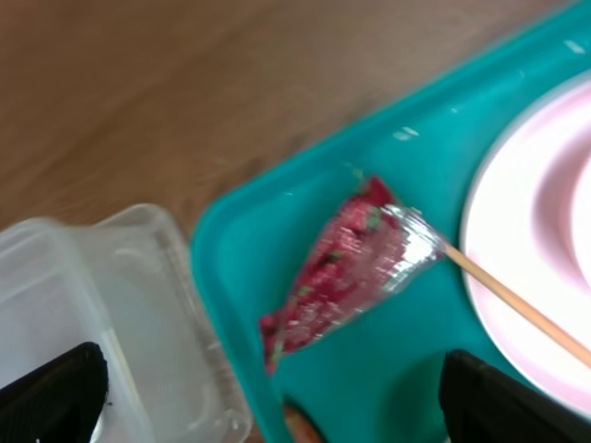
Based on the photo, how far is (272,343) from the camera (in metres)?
0.25

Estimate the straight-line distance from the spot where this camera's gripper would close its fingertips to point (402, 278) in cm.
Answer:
14.1

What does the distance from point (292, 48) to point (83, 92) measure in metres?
0.17

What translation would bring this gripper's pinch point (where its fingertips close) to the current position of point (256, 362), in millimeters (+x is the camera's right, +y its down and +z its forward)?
(-22, 65, 185)

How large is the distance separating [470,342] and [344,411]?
9.4cm

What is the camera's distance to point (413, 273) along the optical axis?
0.801 ft

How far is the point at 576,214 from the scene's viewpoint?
191mm

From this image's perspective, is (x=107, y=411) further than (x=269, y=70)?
Yes

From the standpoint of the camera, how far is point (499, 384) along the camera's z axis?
0.07m

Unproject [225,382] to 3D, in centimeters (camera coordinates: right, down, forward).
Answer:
(-5.1, 11.8, 28.9)

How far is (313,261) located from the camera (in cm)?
22.4

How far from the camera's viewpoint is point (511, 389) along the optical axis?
0.07m

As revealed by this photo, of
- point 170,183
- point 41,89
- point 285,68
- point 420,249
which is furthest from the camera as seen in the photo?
point 41,89

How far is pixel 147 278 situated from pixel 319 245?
15.0 centimetres

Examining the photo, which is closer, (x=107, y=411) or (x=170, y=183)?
(x=170, y=183)

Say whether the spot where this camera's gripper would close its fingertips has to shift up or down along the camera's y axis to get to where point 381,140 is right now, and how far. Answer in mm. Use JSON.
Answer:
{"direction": "up", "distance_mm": 84}

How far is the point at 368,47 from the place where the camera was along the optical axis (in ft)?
0.83

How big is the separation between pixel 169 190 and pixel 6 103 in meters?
0.18

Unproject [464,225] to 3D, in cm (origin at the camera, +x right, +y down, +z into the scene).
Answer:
(9.5, 0.2, 22.9)

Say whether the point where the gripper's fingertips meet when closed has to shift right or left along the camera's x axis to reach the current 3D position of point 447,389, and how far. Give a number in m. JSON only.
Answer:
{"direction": "right", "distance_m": 0.041}

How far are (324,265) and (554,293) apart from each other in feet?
0.42

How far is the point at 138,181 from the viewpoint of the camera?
0.980 ft

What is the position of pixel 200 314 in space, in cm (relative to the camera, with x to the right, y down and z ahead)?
(-7.0, 6.8, 29.0)

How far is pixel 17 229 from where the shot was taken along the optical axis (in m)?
0.20

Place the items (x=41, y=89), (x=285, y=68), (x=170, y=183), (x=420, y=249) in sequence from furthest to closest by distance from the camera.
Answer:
(x=41, y=89) > (x=170, y=183) > (x=285, y=68) > (x=420, y=249)

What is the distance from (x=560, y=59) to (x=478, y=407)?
22.0cm

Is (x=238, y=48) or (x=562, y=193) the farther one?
(x=238, y=48)
